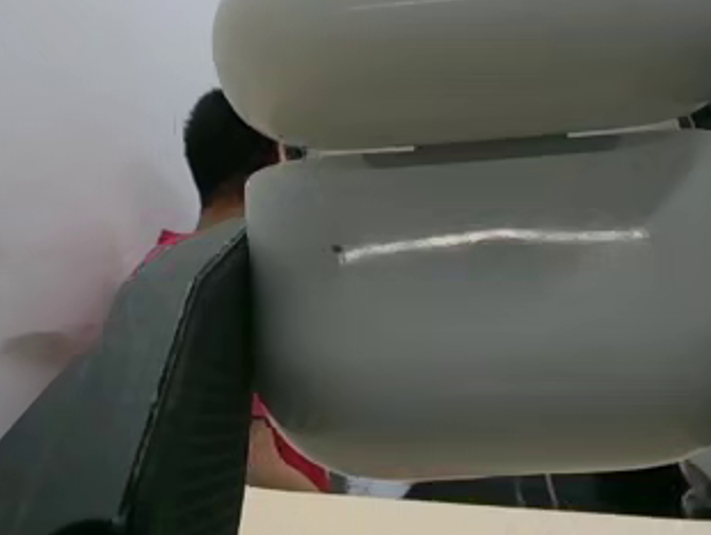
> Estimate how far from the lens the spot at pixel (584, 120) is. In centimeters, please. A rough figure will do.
9 cm
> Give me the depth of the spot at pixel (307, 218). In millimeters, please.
91 mm
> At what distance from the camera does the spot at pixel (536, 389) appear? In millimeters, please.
85 mm
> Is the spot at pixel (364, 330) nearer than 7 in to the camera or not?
yes
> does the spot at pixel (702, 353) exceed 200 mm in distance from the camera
no
